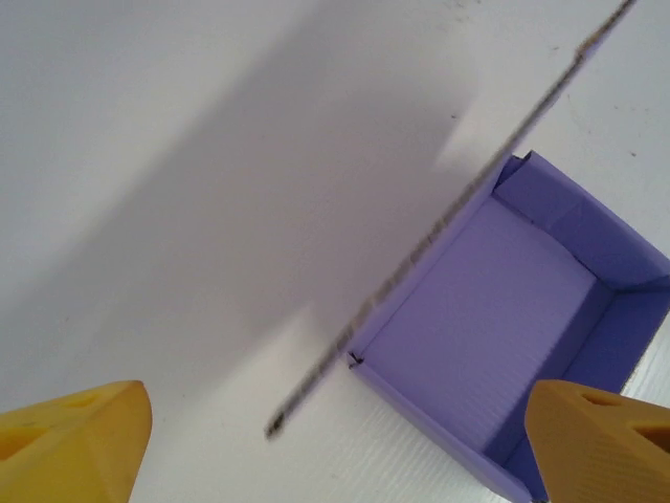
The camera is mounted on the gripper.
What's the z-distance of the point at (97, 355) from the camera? The distance between the camera and the point at (97, 355) comes out to 23.2 centimeters.
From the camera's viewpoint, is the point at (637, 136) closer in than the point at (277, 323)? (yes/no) no
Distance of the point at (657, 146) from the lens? The picture puts the point at (657, 146) at a depth of 28.6 centimeters.
